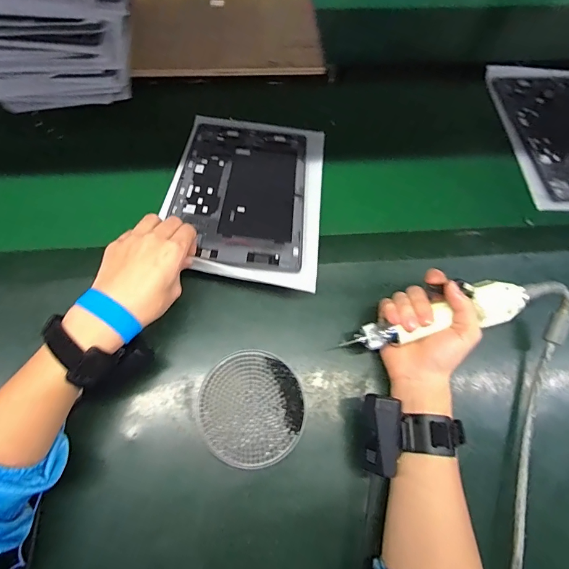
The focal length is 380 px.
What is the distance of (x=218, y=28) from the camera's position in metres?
0.62

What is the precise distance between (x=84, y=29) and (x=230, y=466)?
1.766 feet

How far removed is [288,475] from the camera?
0.41 meters

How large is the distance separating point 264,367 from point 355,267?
6.71 inches

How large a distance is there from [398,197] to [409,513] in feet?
1.28

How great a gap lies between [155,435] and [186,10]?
2.181 feet

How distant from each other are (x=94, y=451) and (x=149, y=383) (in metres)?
0.08

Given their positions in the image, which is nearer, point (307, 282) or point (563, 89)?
point (307, 282)

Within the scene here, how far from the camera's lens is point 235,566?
38.6 cm

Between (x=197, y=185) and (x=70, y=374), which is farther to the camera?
(x=197, y=185)

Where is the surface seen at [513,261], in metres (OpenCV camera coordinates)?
(0.296, -0.033, 0.521)

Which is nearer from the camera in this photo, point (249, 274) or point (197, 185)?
point (249, 274)

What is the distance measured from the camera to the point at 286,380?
1.425ft

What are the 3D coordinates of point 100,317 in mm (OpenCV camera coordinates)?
(-162, 28, 324)

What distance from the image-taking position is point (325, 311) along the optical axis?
0.47 meters

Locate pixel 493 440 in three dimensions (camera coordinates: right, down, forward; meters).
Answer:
(0.229, 0.168, 0.460)

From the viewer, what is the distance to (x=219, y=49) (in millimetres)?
637

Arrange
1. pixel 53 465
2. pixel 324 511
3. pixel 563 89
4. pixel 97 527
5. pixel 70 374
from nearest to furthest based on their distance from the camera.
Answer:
pixel 70 374 < pixel 53 465 < pixel 97 527 < pixel 324 511 < pixel 563 89

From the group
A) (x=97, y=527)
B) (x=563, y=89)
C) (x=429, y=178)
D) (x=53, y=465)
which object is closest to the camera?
(x=53, y=465)

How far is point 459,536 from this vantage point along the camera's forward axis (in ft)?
1.22

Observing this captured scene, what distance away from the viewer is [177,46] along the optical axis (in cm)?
63.2

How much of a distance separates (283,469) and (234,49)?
2.162 ft

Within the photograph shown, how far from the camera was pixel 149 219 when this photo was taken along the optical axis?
1.234 ft
